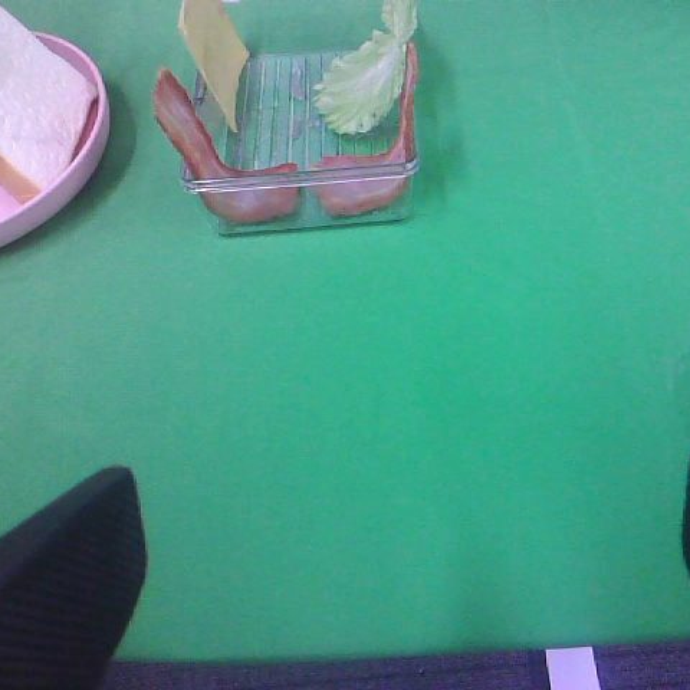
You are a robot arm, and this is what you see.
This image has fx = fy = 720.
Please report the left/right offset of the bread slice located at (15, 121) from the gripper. 9.3 in left
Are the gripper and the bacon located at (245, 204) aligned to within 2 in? No
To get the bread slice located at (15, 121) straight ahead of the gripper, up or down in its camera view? Up
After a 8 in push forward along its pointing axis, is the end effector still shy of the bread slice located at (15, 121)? Yes
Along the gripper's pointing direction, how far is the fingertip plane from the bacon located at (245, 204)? Approx. 12.4 in
